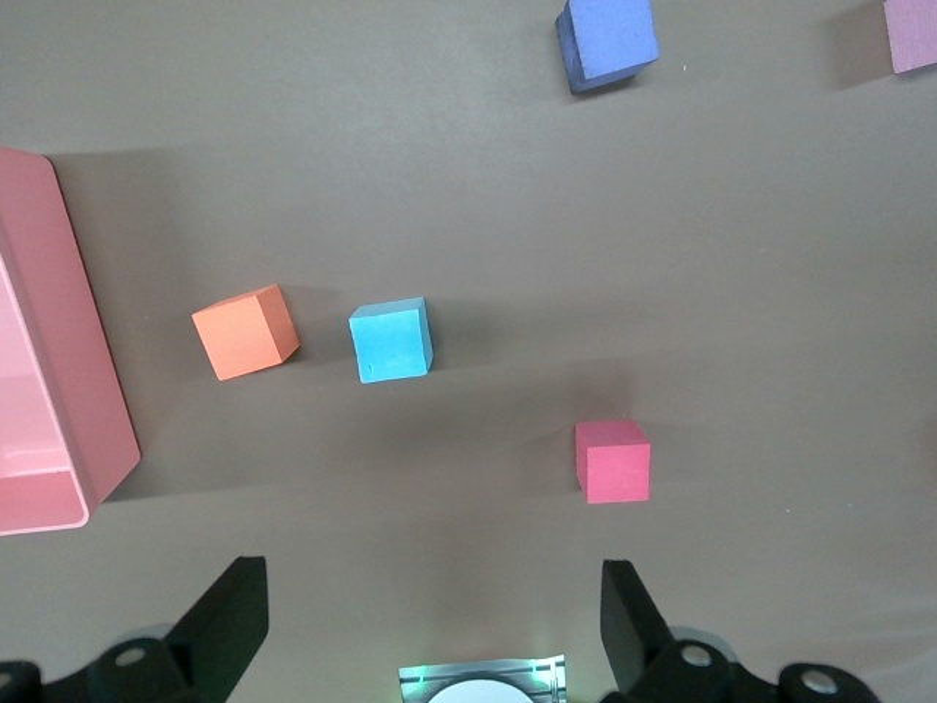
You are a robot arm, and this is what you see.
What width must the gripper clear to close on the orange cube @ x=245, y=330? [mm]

78 mm.

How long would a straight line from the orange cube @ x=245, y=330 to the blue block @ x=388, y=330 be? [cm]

12.2 cm.

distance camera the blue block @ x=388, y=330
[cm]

48.4 cm.

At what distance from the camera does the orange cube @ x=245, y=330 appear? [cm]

48.2 cm.

